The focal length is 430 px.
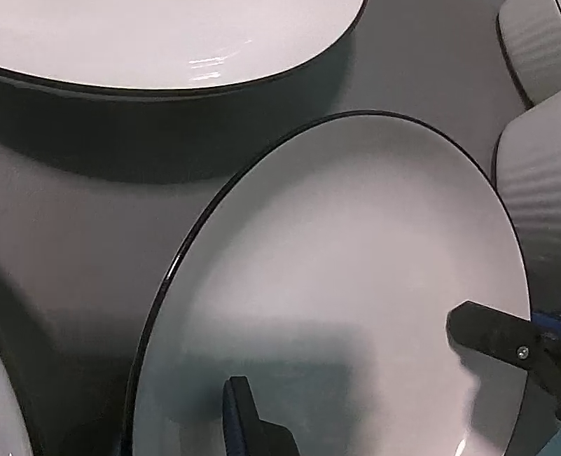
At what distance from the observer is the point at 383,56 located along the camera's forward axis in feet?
0.707

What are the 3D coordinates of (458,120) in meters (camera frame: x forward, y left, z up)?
(0.236, -0.108, 0.065)

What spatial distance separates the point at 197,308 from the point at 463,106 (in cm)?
21.2

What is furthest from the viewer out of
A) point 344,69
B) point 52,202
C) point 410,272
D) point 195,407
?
point 344,69

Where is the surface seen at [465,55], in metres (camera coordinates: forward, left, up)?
(0.249, -0.127, 0.113)

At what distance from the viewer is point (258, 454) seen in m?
0.080

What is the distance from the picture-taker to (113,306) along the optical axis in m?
0.141

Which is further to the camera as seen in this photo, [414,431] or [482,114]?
[482,114]

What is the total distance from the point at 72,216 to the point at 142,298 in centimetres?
3.9

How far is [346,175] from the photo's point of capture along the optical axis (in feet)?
0.436

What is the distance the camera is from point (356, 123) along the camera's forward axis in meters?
0.126

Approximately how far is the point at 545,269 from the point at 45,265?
24.1 cm

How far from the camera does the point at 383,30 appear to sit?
21.9cm

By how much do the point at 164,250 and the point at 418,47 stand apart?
0.619ft

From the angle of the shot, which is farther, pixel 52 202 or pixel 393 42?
pixel 393 42

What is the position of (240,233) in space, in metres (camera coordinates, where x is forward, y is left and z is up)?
(0.116, 0.011, -0.002)

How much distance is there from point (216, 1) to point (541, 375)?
0.184m

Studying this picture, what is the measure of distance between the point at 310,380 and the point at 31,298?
0.322 feet

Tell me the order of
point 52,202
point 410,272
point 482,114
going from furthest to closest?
point 482,114
point 410,272
point 52,202

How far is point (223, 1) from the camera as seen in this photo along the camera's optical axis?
0.470 feet

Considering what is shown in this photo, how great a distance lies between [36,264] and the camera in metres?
0.128

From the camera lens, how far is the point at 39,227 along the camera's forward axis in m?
0.129

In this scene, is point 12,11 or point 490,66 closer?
point 12,11
